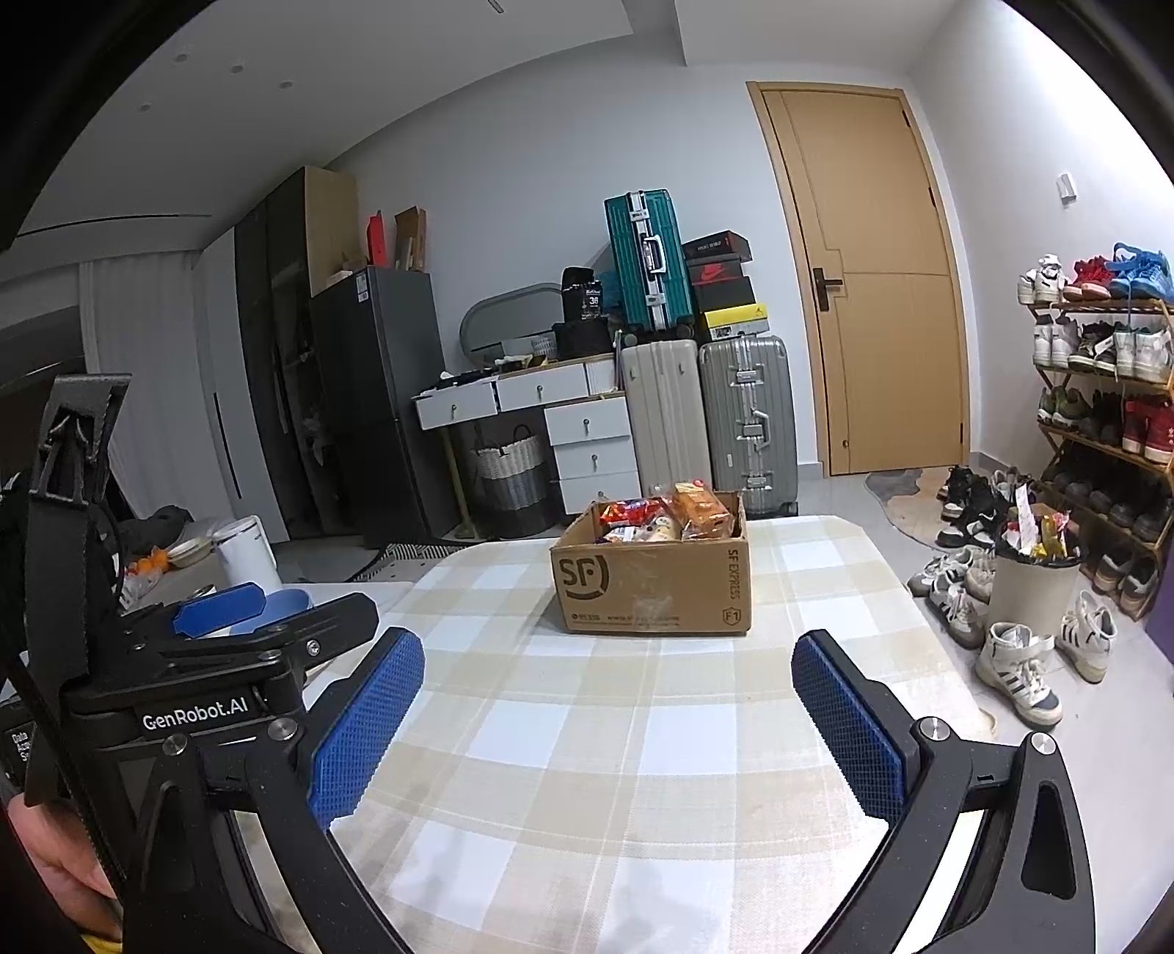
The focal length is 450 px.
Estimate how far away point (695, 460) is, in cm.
211.9
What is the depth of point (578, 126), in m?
2.03
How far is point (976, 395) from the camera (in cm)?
217.7
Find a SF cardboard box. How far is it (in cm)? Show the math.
Position in the image: (687, 588)
Endpoints: (553, 576), (748, 562)
Size in pixels = sqrt((748 - 553)^2 + (576 - 562)^2) = 196 px
Physical size: about 22.5 cm
Distance from the camera = focal length * physical size / size in pixels = 450 * 22.5 / 196 = 51.7 cm
